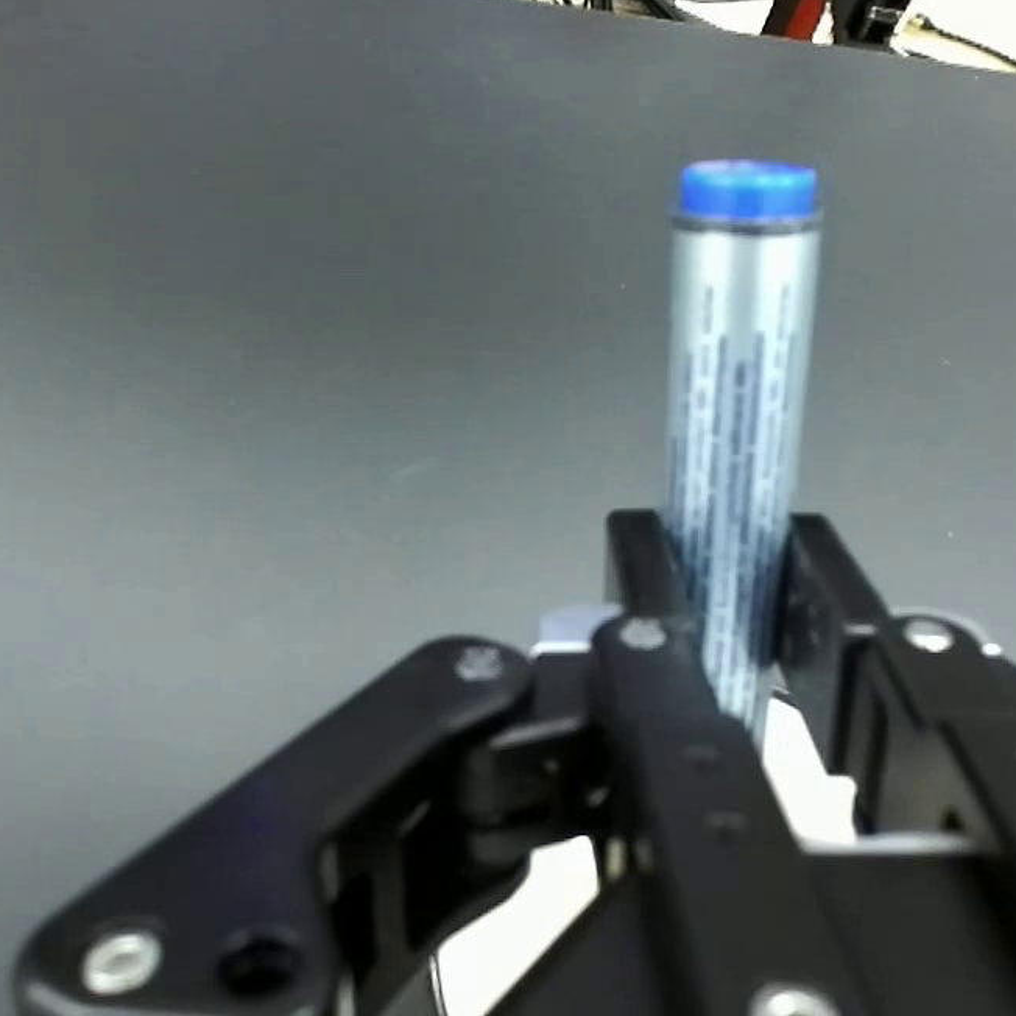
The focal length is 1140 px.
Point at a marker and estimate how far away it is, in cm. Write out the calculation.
Pixel: (736, 363)
Edges: (667, 439), (798, 448)
Apparent size = sqrt((798 - 667)^2 + (448 - 439)^2) = 131 px
Real size: about 1.8 cm
Depth = focal length * real size / apparent size = 1140 * 1.8 / 131 = 15.7 cm
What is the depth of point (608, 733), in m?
0.11
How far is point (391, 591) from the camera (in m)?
0.31
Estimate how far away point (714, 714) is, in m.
0.11
